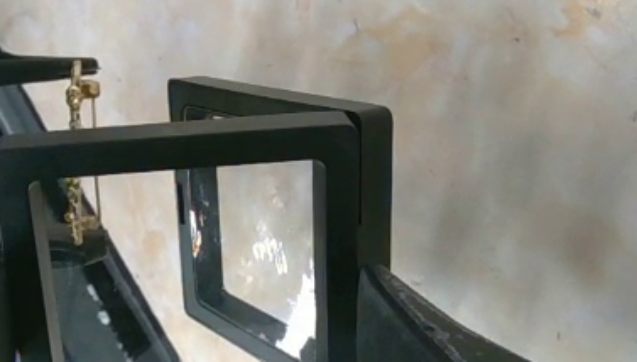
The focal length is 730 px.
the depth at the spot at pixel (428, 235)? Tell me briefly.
About 7.6 inches.
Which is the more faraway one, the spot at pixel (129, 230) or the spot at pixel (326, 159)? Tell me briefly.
The spot at pixel (129, 230), by depth.
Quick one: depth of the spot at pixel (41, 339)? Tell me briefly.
Depth: 5.4 inches.
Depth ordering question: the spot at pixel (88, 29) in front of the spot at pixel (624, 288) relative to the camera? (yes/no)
no
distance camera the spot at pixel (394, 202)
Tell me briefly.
Somewhere near 7.8 inches.
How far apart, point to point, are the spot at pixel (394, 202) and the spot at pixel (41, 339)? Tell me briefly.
roughly 3.9 inches
